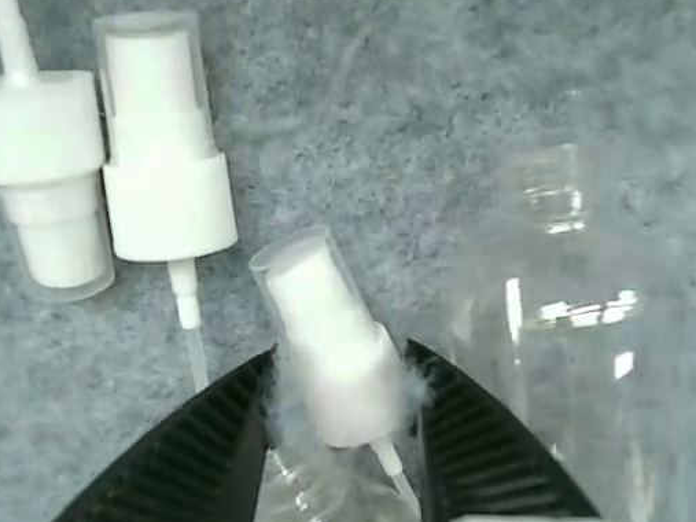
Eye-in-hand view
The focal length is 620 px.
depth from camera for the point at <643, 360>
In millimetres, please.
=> 140 millimetres
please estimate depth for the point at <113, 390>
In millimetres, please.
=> 141 millimetres
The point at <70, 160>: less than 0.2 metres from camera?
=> yep
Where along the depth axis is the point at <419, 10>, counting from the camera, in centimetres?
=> 11.6 centimetres
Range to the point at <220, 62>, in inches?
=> 4.6 inches
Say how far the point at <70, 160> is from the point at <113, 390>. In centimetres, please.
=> 5.9 centimetres
